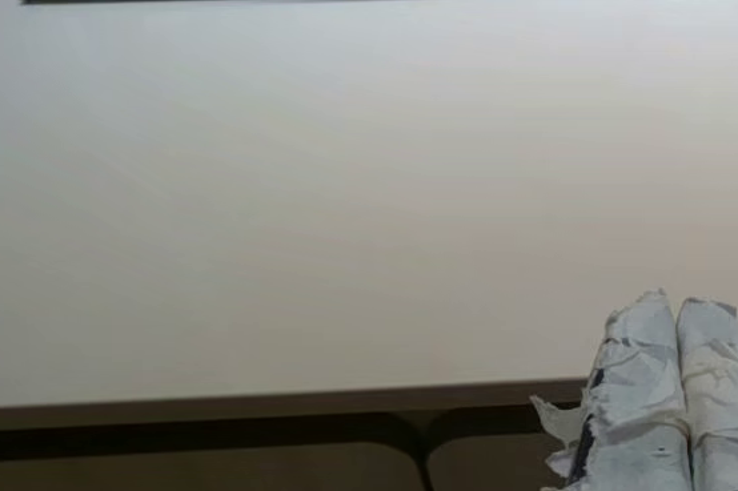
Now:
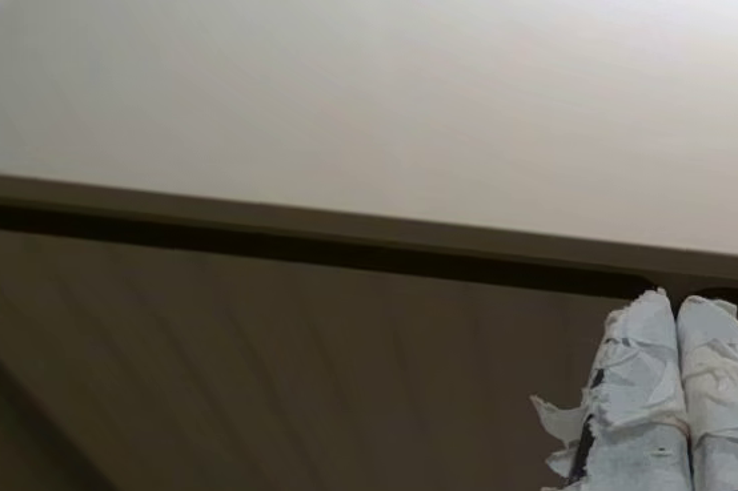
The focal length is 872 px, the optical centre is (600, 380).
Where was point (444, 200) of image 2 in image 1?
[139, 361]
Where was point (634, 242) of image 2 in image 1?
[369, 379]
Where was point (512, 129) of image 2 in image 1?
[219, 257]
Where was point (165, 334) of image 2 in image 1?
out of view
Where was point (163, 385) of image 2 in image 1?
out of view
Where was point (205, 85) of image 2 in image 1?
out of view
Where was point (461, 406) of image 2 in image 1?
out of view
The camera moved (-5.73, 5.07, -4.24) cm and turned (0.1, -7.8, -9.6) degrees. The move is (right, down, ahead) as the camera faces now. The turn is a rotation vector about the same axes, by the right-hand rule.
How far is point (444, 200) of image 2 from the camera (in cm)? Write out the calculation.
Same point in image 1: (139, 361)
Lens distortion: small
Without the rotation = (139, 361) rotated by (-0.1, 7.8, 9.6) degrees = (290, 301)
Parallax in x = 290 − 444 = -154 px
Pixels from centre = 290 − 600 = -310 px
Depth = (focal length × move right − pixels from centre × move ahead) / parallax = (872 × (-5.73) − (-310) × (-4.24)) / (-154) = (-4996.56 − 1314.4) / (-154) = -6310.96 / (-154) = 41.0 cm
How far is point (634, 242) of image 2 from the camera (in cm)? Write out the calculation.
Same point in image 1: (369, 379)
Lens distortion: small
Without the rotation = (369, 379) rotated by (-0.1, 7.8, 9.6) degrees = (495, 353)
Parallax in x = 495 − 634 = -139 px
Pixels from centre = 495 − 600 = -105 px
Depth = (focal length × move right − pixels from centre × move ahead) / parallax = (872 × (-5.73) − (-105) × (-4.24)) / (-139) = (-4996.56 − 445.2) / (-139) = -5441.76 / (-139) = 39.1 cm
